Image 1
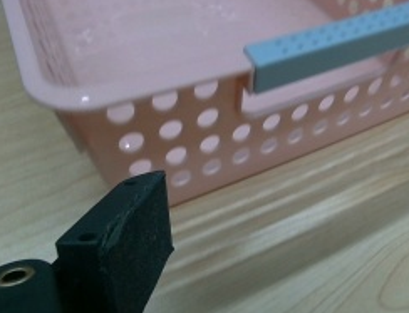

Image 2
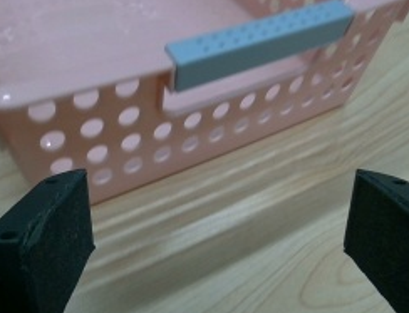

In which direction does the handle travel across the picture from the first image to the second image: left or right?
left
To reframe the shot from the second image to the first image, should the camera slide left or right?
left
